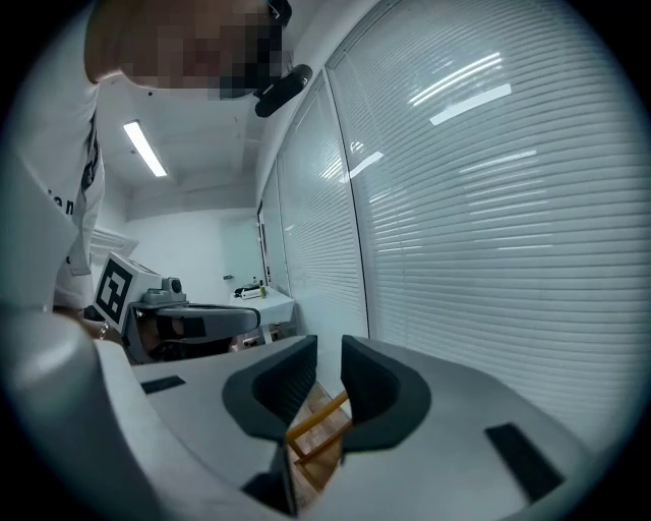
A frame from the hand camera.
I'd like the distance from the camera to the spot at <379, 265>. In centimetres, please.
54.8 centimetres
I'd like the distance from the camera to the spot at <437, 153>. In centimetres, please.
30.5 centimetres
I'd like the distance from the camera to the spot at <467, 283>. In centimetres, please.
30.5 centimetres
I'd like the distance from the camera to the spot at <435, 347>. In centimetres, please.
38.5 centimetres
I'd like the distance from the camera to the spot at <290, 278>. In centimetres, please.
148.2 centimetres
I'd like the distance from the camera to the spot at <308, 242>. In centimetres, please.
101.8 centimetres
